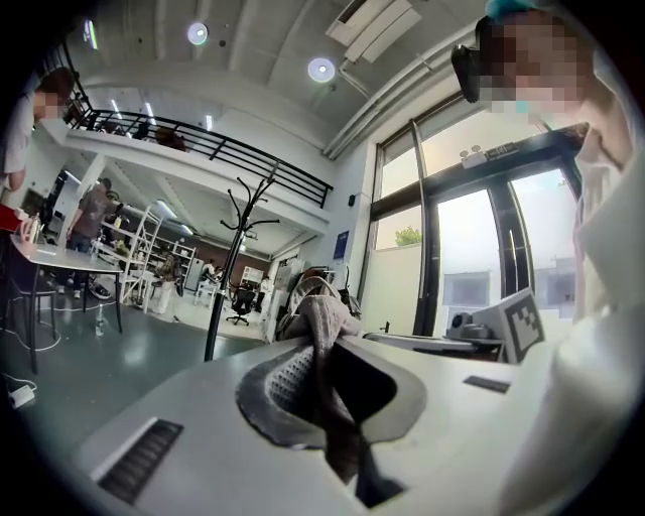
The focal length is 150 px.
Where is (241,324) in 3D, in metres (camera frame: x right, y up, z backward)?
(-2.315, -1.829, -3.756)

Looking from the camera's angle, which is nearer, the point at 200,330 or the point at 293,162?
the point at 200,330

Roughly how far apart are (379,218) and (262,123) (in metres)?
3.73

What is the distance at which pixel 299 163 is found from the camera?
3.31m

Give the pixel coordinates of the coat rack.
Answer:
(230, 262)

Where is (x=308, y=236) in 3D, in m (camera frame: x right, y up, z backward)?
(-0.383, 0.546, -3.700)

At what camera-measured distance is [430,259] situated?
1401mm

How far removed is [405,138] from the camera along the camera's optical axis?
2.36 meters

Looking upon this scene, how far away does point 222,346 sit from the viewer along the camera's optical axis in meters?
2.10

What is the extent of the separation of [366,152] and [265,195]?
215.9 centimetres

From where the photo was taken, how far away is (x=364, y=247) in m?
2.27

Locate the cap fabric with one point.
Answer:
[325,328]

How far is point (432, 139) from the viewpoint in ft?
5.76

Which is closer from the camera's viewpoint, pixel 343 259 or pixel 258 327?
pixel 343 259

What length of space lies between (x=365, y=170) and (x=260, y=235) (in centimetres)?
377.0

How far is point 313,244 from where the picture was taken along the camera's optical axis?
3.44 meters

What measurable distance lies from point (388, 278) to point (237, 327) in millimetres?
3712

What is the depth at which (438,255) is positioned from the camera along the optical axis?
135.0 centimetres

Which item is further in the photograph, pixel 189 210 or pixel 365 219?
pixel 189 210
